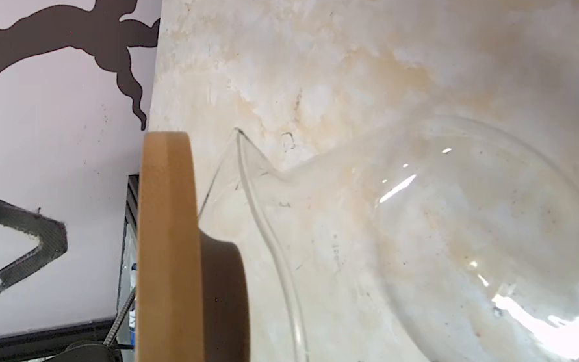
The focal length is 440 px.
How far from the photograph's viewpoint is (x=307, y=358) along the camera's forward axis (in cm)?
28.3

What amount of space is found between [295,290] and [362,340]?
2.24 inches

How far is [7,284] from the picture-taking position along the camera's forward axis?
0.700 feet

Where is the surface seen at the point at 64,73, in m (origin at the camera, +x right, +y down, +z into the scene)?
(-0.298, -0.134, 0.522)

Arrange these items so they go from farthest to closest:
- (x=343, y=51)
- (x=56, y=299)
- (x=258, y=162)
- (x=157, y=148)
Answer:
(x=56, y=299) > (x=258, y=162) > (x=343, y=51) > (x=157, y=148)

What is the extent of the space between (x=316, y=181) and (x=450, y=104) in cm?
9.4

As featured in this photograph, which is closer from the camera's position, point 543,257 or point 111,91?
point 543,257

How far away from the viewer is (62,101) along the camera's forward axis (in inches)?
21.17

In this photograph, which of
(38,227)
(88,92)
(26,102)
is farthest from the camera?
(88,92)

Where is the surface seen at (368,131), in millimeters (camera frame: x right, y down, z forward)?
(37, -25, 242)

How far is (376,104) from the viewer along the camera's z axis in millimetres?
236

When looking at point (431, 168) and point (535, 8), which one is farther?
point (431, 168)

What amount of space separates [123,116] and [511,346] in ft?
1.749

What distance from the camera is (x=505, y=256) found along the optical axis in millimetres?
193

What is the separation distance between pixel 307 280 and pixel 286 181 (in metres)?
0.060

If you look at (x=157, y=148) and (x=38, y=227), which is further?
(x=38, y=227)

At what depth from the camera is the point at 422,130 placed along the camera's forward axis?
217mm

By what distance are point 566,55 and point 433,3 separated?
0.183ft

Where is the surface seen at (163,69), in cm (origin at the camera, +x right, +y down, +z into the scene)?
(-14.9, -12.3, 49.1)

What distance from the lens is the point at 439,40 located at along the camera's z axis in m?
0.205

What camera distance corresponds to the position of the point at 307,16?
27.4 cm

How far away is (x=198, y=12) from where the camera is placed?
1.313ft

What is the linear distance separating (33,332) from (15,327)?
3.3 centimetres
